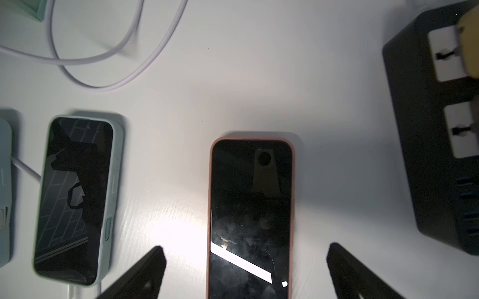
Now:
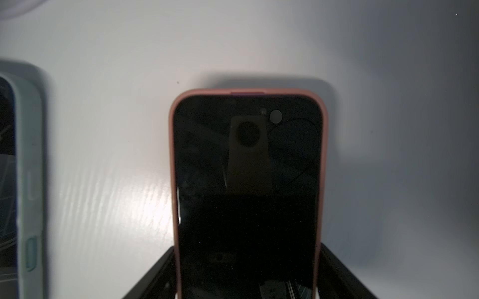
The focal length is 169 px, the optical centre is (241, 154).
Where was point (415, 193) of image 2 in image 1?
[349, 186]
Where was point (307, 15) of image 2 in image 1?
[272, 85]
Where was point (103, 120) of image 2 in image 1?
[158, 147]
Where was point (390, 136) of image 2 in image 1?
[328, 150]
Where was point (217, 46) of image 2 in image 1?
[222, 104]
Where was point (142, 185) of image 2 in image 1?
[178, 185]
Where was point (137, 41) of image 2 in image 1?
[179, 103]
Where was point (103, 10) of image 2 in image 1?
[162, 89]
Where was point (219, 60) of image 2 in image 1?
[223, 111]
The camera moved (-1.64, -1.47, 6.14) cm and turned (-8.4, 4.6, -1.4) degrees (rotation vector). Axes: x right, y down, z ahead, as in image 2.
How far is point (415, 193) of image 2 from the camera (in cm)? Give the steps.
In image 1: (349, 186)
Lens distortion: small
With the camera's turn undone = (349, 186) rotated by (8.4, -4.6, 1.4) degrees = (329, 162)
Shift in x = 329 - 415 = -86 px
Pixels from centre = 329 - 241 = 88 px
Depth = (focal length · move right - pixels from centre · move ahead) / shift = (169 · (-1.64) - 88 · 6.14) / (-86) = (-277.16 - 540.32) / (-86) = -817.48 / (-86) = 9.5 cm
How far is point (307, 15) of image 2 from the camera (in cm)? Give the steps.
In image 1: (272, 85)
Lens distortion: small, but non-square pixels can throw off triangulation
Depth ≈ 8.8 cm
